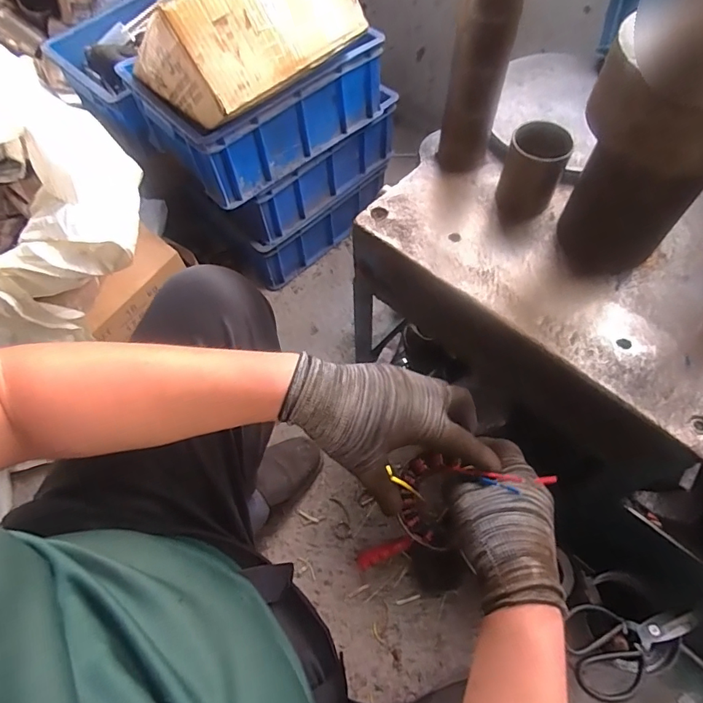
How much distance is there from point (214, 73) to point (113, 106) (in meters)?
0.418

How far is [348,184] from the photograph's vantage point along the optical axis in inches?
40.61

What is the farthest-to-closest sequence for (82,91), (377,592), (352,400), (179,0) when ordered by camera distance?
(82,91), (377,592), (179,0), (352,400)

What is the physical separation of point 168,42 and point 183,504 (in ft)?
1.952

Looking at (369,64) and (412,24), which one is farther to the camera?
(412,24)

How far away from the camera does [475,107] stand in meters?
0.557

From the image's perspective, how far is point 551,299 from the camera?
0.524 meters

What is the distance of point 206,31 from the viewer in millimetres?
610

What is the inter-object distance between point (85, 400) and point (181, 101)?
0.552 metres

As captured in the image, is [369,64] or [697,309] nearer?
[697,309]

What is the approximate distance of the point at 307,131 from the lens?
0.827 meters

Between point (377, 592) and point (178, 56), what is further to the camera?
point (377, 592)

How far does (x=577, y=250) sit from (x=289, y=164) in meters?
0.541

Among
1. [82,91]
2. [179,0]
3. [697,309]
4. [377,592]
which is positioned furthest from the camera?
[82,91]

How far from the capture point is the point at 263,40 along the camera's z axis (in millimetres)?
642

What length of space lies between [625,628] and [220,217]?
104.2 cm

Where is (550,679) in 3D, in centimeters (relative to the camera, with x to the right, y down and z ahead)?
(12.9, 21.2, 29.8)

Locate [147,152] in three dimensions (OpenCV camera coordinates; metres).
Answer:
(-0.438, -0.428, 0.991)

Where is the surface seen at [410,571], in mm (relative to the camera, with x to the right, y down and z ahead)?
(102, 376, 789)

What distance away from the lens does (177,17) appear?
595mm

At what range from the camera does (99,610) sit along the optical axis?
28.5cm

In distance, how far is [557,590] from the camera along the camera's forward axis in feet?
1.090

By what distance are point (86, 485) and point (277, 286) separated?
27.32 inches
